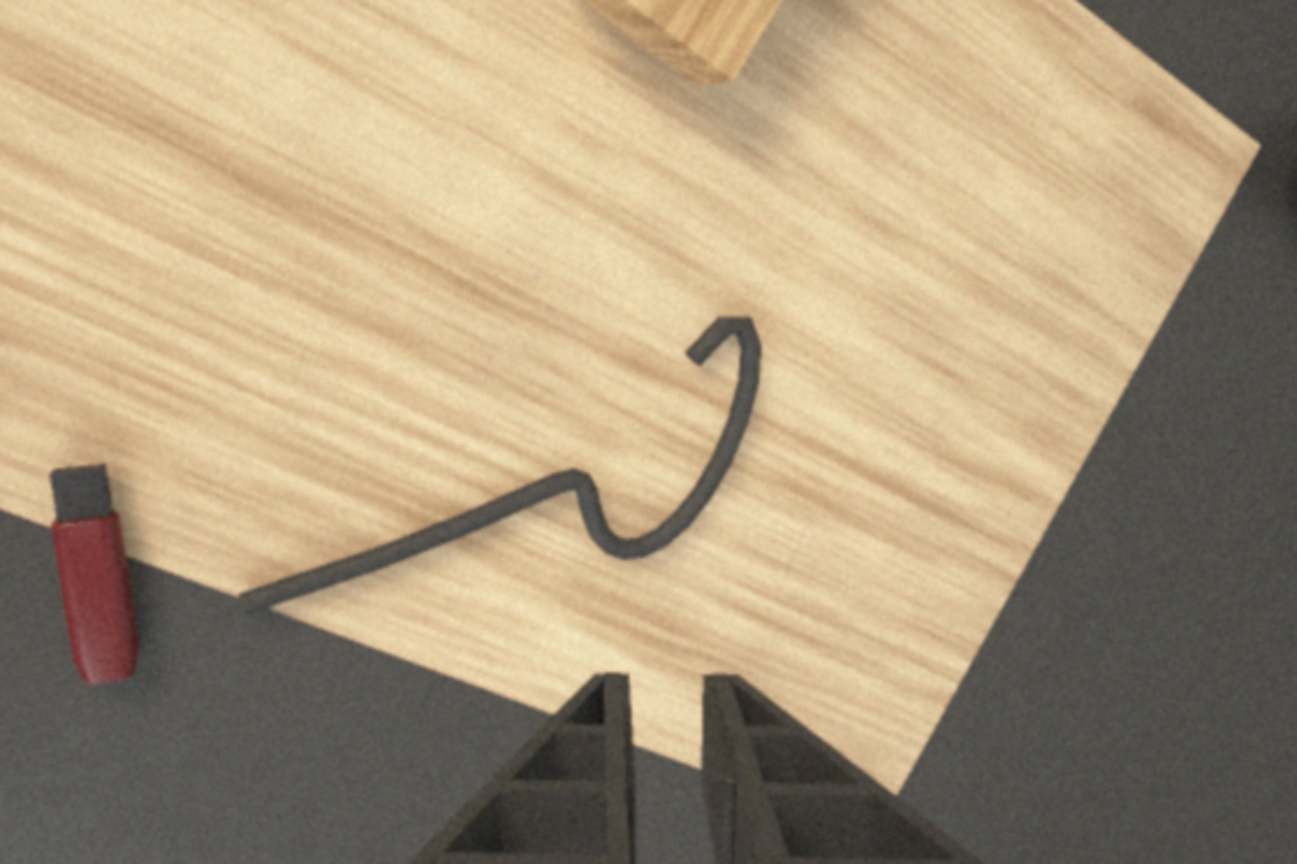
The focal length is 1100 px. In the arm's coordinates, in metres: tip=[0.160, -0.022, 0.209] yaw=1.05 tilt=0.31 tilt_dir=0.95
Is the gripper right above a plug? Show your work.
Plug: at (93, 575)
Spot straight below the gripper: (490, 488)
Offset right in the image ≈ -0.097 m
Offset up in the image ≈ -0.010 m
Image right, in the arm's axes = (cos(yaw), sin(yaw)) = (cos(1.05), sin(1.05)) = (0.498, 0.867)
Image up, in the arm's axes = (-sin(yaw), cos(yaw)) = (-0.867, 0.498)
Move = offset right * image right + offset up * image up = -0.097 * (0.498, 0.867) + (-0.010) * (-0.867, 0.498) = (-0.040, -0.089) m
New position = tip + move = (0.160, -0.022) + (-0.040, -0.089) = (0.120, -0.111) m
Distance to move = sqrt((-0.040)^2 + (-0.089)^2) = 0.098 m
Lined up (within 0.02 m)? 0.098 >= 0.02, so no
